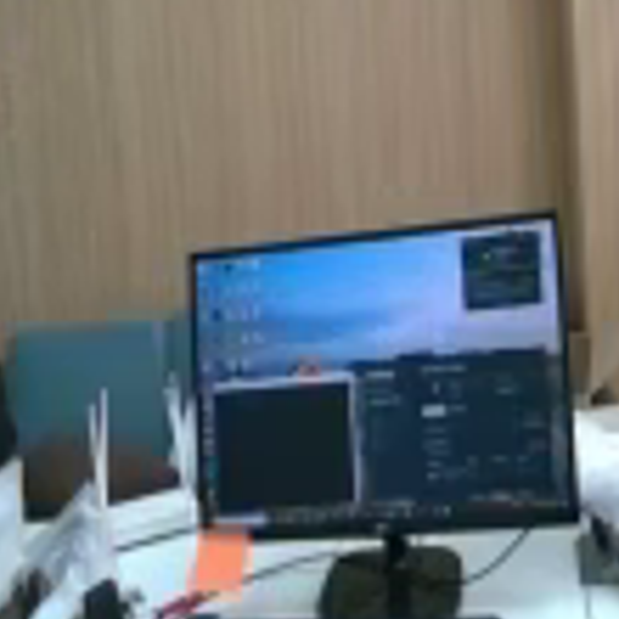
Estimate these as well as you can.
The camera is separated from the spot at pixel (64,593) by 1234 mm.
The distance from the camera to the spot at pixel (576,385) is 1992 mm.
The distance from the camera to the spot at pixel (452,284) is 1053 mm.
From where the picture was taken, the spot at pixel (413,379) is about 1070 mm away.
